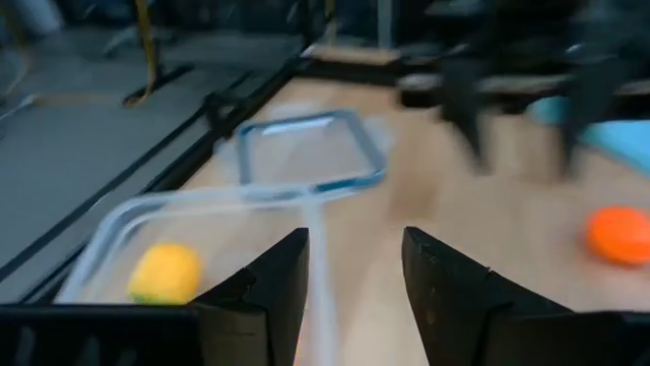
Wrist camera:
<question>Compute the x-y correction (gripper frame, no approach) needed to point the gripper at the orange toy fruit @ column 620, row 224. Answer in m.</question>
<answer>0.241 m to the right, 0.071 m down.</answer>
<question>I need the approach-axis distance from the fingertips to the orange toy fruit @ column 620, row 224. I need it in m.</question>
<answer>0.157 m.</answer>
